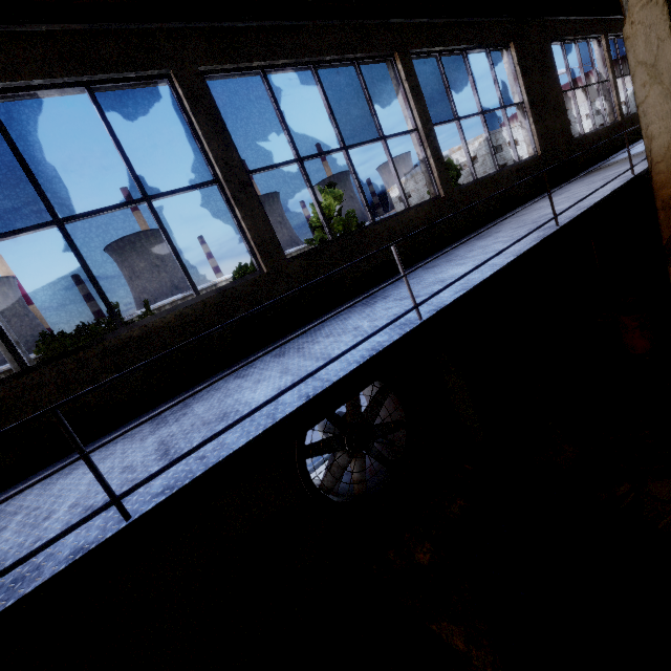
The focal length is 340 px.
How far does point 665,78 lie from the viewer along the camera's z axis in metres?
4.67

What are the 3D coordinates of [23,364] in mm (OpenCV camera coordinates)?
(-3143, 291, 3381)

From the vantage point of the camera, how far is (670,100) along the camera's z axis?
4.72 meters

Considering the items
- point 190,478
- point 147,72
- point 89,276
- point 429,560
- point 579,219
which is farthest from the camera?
point 429,560

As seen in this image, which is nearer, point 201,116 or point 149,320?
point 149,320

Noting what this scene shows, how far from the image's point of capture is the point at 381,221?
19.1 feet

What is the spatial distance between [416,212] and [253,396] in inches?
195

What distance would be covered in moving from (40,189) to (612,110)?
621 inches

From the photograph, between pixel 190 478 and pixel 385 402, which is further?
pixel 385 402

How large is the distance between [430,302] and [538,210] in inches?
175

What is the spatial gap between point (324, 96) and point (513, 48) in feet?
19.7

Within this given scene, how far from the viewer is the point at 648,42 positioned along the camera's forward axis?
4.64 metres

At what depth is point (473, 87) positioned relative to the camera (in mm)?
7305

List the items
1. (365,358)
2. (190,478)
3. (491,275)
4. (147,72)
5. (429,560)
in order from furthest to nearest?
1. (429,560)
2. (147,72)
3. (491,275)
4. (365,358)
5. (190,478)

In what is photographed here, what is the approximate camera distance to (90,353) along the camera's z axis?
361cm

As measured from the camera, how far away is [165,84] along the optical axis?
14.1 feet

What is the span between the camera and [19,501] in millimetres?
2715

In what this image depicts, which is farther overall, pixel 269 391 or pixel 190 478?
pixel 269 391

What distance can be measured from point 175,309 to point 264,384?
76.3 inches

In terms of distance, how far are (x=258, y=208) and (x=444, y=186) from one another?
12.9 feet

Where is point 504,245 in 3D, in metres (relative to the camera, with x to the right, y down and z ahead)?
(2.14, -1.14, 4.25)

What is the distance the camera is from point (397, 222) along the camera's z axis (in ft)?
19.5

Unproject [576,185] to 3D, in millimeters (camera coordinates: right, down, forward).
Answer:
(5233, -3272, 7297)
